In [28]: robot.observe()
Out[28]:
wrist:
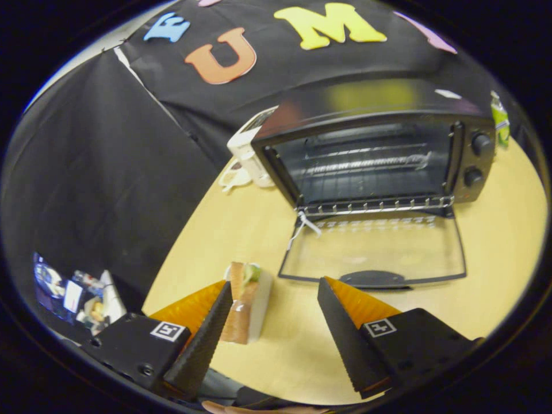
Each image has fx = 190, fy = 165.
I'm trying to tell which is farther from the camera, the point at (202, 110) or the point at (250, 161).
The point at (202, 110).

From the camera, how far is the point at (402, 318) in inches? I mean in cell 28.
2.4 inches.

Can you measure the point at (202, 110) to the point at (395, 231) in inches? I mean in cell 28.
34.4 inches.

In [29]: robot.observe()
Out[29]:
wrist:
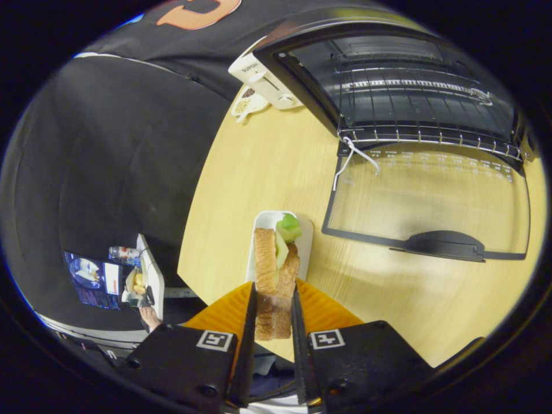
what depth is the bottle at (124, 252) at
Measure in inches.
22.1 inches.

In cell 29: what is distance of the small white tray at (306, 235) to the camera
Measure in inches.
9.6 inches.

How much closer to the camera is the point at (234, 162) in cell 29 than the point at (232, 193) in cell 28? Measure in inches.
4.9 inches.

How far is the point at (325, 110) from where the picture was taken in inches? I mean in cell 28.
8.3 inches.

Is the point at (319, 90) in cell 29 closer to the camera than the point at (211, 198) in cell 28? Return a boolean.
True

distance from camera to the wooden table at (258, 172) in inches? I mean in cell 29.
14.0 inches.

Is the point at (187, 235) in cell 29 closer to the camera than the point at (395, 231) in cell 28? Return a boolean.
False

